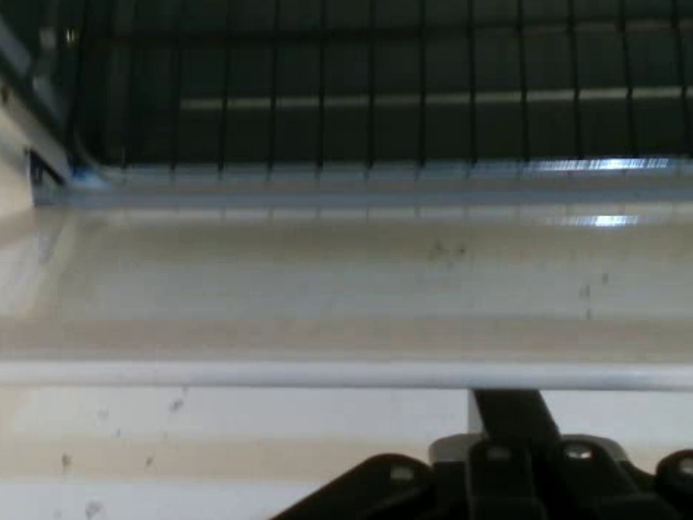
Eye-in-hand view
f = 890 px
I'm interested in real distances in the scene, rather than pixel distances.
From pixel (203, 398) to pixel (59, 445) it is 6 centimetres.
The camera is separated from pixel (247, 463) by 36 centimetres.
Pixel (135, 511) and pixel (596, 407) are 19 centimetres apart.
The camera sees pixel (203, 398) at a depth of 38 centimetres.
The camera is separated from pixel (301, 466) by 36 centimetres.
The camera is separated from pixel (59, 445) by 37 centimetres.
